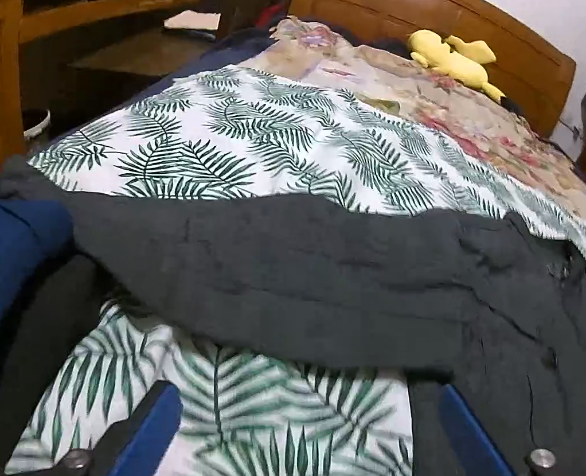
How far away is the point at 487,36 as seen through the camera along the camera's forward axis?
1301 mm

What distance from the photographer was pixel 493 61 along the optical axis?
4.151 ft

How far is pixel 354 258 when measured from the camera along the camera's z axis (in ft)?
0.941

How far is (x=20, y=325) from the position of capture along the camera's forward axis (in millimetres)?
132

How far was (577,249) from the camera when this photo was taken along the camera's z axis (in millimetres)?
430

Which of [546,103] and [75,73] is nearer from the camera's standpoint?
[75,73]

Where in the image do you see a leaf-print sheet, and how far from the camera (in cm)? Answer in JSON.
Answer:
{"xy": [258, 148], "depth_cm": 43.3}

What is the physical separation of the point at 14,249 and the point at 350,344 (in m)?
0.211

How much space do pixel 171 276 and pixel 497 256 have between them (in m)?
0.355

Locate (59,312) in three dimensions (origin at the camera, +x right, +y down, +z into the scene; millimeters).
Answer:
(-124, 34, 153)

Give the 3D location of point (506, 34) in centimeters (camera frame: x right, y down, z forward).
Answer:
(99.7, -104.4, 127.4)

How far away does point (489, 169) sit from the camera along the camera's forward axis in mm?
691

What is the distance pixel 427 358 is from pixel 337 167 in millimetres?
271

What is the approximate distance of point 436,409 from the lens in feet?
0.670

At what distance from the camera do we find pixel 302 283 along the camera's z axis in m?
0.255

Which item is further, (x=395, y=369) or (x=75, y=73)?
(x=75, y=73)

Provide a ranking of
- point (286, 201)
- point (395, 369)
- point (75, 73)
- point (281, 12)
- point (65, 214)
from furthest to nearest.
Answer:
1. point (281, 12)
2. point (75, 73)
3. point (286, 201)
4. point (395, 369)
5. point (65, 214)

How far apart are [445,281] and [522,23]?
1.782 m
